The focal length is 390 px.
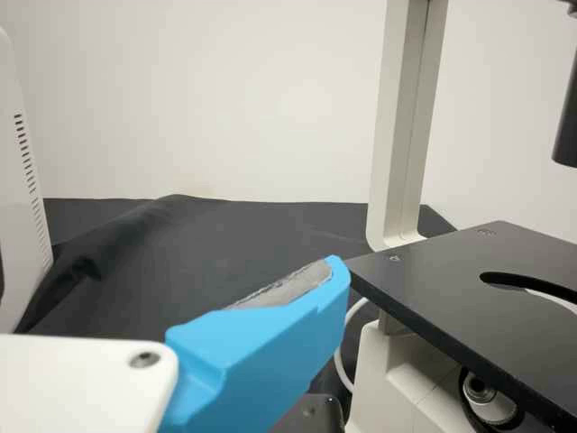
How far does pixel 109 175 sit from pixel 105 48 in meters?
0.334

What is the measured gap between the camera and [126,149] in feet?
3.588

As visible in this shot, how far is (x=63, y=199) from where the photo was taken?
1134mm

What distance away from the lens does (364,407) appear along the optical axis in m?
0.330

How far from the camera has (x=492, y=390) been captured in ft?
0.688

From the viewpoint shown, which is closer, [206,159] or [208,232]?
[208,232]

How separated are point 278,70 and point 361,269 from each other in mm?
838

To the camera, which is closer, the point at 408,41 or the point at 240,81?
the point at 408,41

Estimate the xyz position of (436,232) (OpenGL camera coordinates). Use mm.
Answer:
(333, -38, -889)

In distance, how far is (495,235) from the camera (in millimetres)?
325

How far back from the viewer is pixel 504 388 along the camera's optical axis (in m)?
0.173

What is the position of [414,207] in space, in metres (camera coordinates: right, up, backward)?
(0.107, 0.007, -0.337)

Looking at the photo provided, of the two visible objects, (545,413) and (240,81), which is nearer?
(545,413)

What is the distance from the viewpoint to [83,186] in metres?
1.142

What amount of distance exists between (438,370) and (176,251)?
1.910ft

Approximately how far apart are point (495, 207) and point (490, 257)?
0.825 metres

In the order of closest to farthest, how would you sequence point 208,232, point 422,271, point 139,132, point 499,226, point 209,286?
point 422,271, point 499,226, point 209,286, point 208,232, point 139,132

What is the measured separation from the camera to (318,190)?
109.5 centimetres

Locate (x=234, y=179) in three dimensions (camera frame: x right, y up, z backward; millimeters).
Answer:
(-153, 100, -1101)

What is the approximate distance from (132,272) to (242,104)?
21.50 inches

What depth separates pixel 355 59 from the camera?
97.2 cm

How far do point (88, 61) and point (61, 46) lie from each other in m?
0.074

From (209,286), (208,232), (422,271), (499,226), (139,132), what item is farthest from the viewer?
(139,132)
